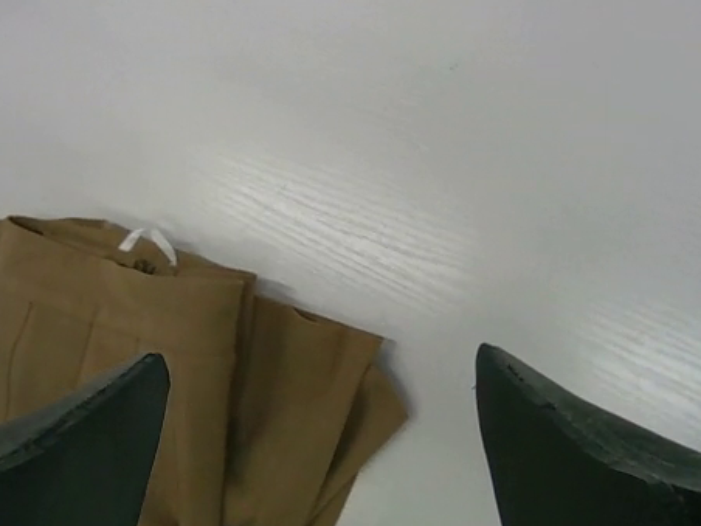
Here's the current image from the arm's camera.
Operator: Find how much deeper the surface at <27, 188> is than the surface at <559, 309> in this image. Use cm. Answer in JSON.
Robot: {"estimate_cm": 11.8}
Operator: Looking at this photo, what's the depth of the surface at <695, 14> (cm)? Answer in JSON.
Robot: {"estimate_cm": 32.8}
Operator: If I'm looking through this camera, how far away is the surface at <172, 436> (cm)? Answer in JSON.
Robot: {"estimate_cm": 33.8}
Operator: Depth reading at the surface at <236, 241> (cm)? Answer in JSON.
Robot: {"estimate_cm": 39.1}
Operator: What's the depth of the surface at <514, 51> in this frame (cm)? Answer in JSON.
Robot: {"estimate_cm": 35.3}
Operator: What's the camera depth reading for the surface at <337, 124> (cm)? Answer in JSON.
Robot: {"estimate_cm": 38.0}
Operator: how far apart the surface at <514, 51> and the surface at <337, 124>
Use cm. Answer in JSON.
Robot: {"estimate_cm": 11.1}
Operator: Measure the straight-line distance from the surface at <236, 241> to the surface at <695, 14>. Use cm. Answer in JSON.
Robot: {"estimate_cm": 28.8}
